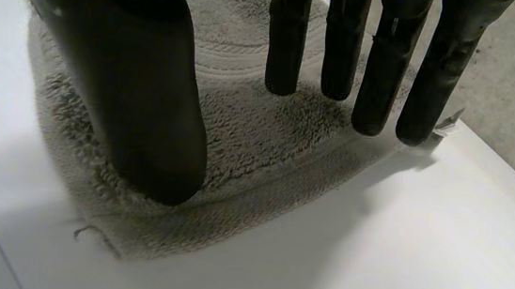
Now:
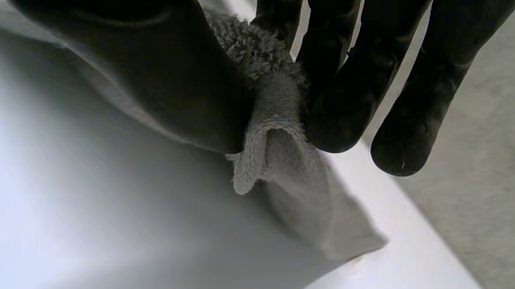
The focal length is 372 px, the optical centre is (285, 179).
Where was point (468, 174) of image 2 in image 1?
out of view
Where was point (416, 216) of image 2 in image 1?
[485, 147]
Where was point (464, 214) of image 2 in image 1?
out of view
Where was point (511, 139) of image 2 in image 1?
out of view
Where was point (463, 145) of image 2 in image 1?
out of view
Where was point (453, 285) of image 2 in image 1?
out of view
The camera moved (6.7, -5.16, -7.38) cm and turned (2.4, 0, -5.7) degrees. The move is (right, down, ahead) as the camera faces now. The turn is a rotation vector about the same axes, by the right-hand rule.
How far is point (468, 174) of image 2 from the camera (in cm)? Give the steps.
In image 1: out of view, so can't triangulate
Depth by eye ≈ 53.5 cm
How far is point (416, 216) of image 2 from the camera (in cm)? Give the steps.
In image 1: (485, 147)
Lens distortion: small
Without the rotation = (485, 147) rotated by (-2.4, 0, 5.7) degrees = (486, 183)
Disparity in x = 486 - 416 = 70 px
Pixels from centre = 486 - 285 = 201 px
Depth = (focal length · move right - pixels from centre · move ahead) / disparity = (372 · 6.7 - 201 · (-7.38)) / 70 = (2492.4 - (-1483.38)) / 70 = 3975.78 / 70 = 56.8 cm
